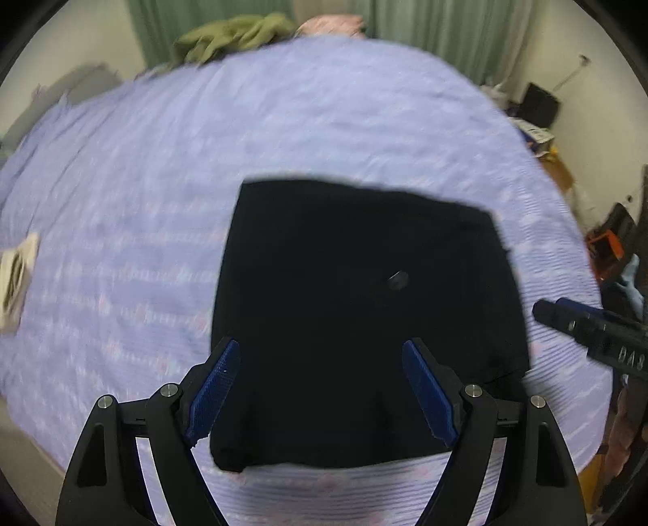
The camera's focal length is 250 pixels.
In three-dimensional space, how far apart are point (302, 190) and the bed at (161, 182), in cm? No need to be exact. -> Estimated: 24 cm.
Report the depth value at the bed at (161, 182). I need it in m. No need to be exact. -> 0.32 m.
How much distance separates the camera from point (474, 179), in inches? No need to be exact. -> I'd estimate 13 in.
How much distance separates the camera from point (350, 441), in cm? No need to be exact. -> That's 17 cm.
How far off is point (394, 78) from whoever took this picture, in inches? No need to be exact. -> 19 in.
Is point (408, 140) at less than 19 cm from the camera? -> no
